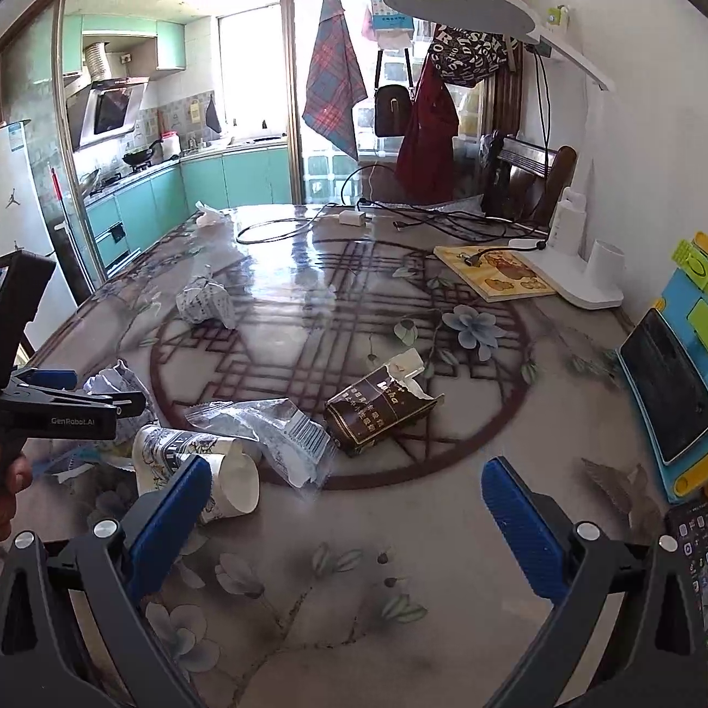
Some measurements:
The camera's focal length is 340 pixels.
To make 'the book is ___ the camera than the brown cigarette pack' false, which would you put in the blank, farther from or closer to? closer to
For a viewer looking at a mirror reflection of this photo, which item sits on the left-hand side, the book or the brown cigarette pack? the book
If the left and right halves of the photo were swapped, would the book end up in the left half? yes
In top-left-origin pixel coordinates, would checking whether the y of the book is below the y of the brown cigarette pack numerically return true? yes
